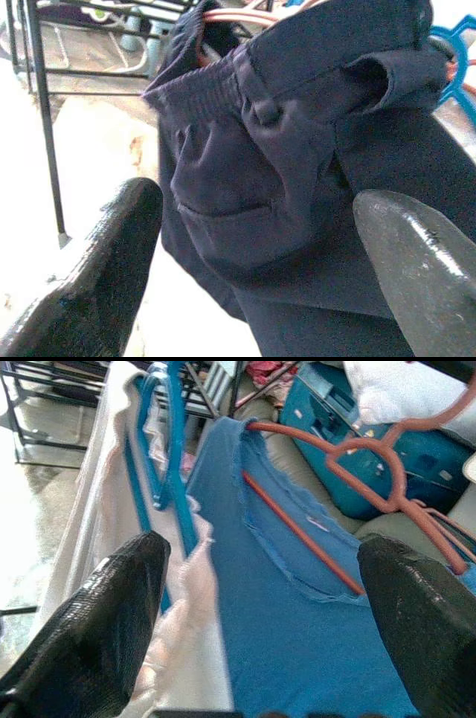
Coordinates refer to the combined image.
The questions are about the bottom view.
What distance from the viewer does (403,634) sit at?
0.08 meters

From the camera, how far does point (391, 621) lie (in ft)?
0.27

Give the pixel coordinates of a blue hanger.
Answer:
(160, 443)

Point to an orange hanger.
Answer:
(387, 457)

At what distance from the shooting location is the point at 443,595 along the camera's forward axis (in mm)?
66

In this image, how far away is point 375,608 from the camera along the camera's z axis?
3.62 inches

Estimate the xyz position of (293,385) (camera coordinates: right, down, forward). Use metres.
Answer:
(0.192, -0.524, 1.035)

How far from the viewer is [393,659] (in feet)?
0.27

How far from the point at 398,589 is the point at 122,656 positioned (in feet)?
0.23

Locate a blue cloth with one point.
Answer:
[283, 621]

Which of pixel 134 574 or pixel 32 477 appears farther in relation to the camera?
pixel 32 477

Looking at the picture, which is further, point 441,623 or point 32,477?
point 32,477

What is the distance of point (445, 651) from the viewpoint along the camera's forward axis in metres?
0.06

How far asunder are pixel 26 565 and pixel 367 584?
0.99 meters

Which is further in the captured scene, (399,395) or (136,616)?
(399,395)

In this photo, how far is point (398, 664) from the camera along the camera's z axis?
81 millimetres

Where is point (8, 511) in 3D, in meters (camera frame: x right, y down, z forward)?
(-0.713, -0.079, 0.933)

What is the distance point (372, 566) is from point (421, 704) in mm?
37

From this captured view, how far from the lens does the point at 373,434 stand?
2.439 ft

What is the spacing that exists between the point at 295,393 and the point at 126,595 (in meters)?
1.10
